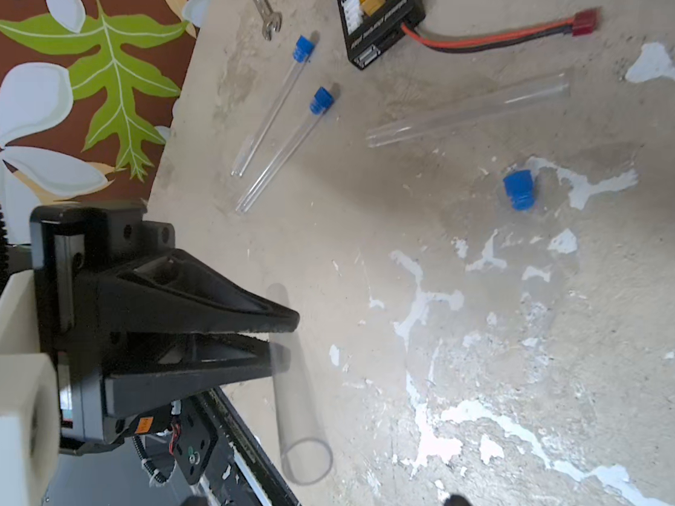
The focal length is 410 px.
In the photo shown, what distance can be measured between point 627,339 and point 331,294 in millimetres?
214

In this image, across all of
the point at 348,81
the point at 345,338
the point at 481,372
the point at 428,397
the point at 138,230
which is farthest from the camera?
the point at 348,81

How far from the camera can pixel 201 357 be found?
6.97 inches

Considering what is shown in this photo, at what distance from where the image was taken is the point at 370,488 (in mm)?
305

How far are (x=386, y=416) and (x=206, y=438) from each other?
0.783 ft

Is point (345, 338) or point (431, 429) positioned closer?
point (431, 429)

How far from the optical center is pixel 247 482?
39.5 centimetres

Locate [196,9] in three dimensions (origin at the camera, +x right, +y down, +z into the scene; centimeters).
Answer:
(-21.7, -34.3, 64.1)

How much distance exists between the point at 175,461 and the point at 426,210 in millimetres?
416

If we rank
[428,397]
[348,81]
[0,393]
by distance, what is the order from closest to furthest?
[0,393]
[428,397]
[348,81]

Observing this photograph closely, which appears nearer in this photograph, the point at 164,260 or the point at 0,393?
the point at 0,393

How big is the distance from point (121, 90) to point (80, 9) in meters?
0.099

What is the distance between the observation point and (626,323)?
0.729 ft

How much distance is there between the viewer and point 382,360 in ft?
1.040

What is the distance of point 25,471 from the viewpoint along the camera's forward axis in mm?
92

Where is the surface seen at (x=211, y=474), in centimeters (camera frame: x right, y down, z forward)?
(-14.1, 23.2, 43.2)

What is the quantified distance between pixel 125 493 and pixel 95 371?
520 millimetres

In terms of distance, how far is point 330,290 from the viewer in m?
0.364

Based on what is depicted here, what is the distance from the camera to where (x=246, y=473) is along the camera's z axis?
1.308 ft

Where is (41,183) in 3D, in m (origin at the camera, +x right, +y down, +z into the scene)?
(-0.435, -0.093, 0.588)

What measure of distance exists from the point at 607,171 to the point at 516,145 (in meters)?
0.056

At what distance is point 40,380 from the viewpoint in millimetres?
104
